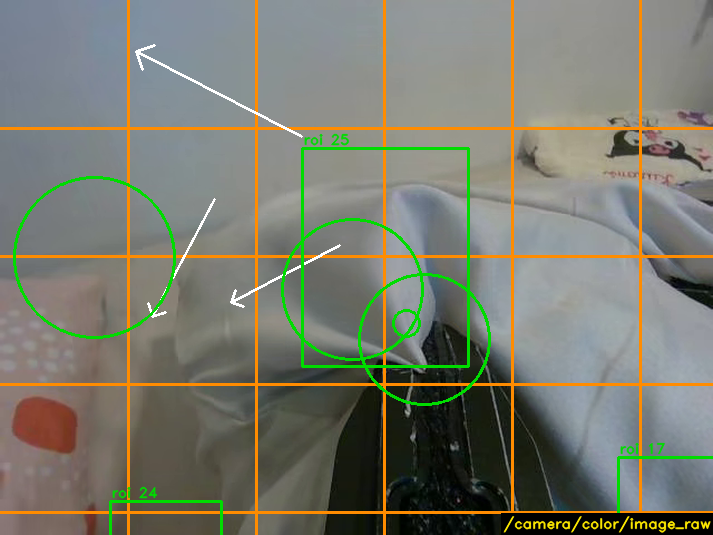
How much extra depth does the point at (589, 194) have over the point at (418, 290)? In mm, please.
60 millimeters
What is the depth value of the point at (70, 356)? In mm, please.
503 millimeters
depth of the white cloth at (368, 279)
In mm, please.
99 millimeters
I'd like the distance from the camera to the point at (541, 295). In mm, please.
108 millimeters
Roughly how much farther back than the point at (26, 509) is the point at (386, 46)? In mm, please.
454 millimeters
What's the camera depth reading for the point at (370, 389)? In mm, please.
82 millimeters
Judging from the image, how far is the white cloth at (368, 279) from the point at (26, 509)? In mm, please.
421 millimeters
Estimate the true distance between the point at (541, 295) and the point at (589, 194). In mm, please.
70 millimeters
